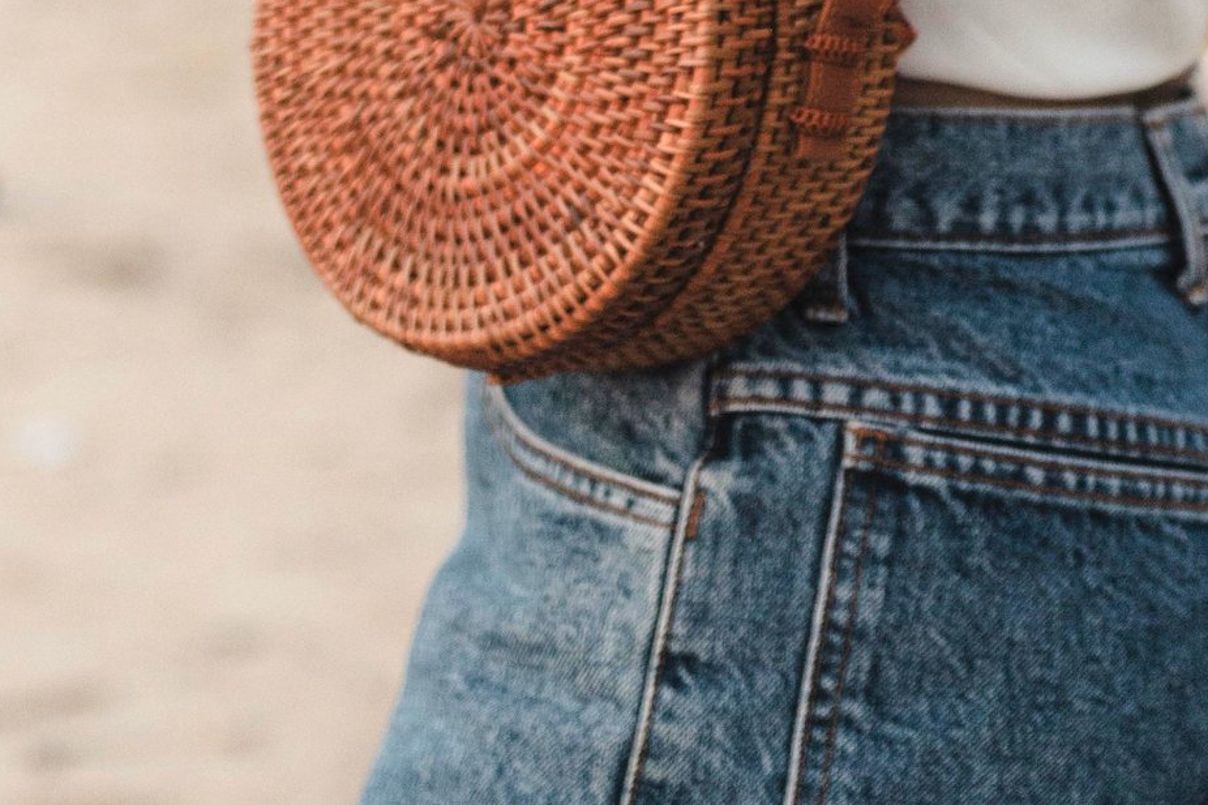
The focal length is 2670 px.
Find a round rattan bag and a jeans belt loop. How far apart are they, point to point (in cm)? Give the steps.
Round rattan bag: at (560, 24), depth ~ 72.0 cm
Jeans belt loop: at (1178, 206), depth ~ 77.9 cm
Offset across the image ~ 18.3 cm
Depth offset = 77.9 - 72.0 = 5.9 cm
Total distance = sqrt(offset across the image**2 + depth offset**2) = sqrt(18.3**2 + 5.9**2) = 19.2 cm
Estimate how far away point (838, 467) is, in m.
0.712
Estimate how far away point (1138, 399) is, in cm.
73.8
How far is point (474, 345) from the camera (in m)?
0.727
